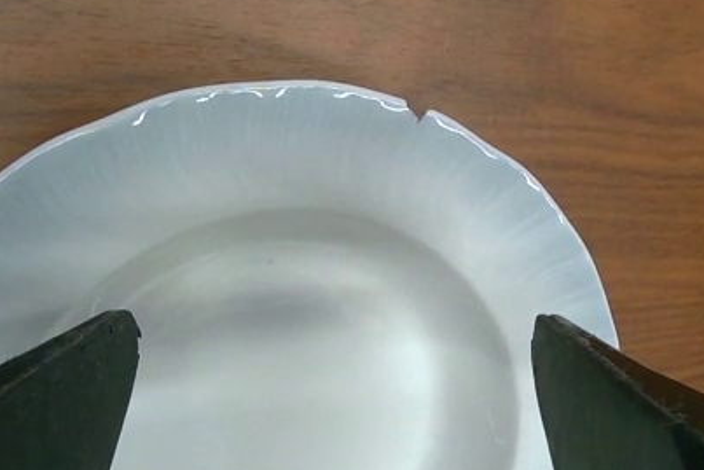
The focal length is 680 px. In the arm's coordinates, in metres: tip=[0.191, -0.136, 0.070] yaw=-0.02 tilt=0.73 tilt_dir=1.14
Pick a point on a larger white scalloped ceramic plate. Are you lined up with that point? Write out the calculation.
Larger white scalloped ceramic plate: at (334, 268)
Going straight down, the gripper lands at: (279, 271)
Offset right in the image ≈ 0.016 m
Offset up in the image ≈ 0.000 m
Image right, in the arm's axes = (cos(yaw), sin(yaw)) = (cos(-0.02), sin(-0.02)) = (1.000, -0.020)
Image up, in the arm's axes = (-sin(yaw), cos(yaw)) = (0.020, 1.000)
Move = offset right × image right + offset up × image up = 0.016 × (1.000, -0.020) + 0.000 × (0.020, 1.000) = (0.016, 0.000) m
New position = tip + move = (0.191, -0.136) + (0.016, 0.000) = (0.207, -0.136) m
Length of the move = √(0.016² + 0.000²) = 0.016 m
Lined up (within 0.02 m)? 0.016 < 0.02, so yes
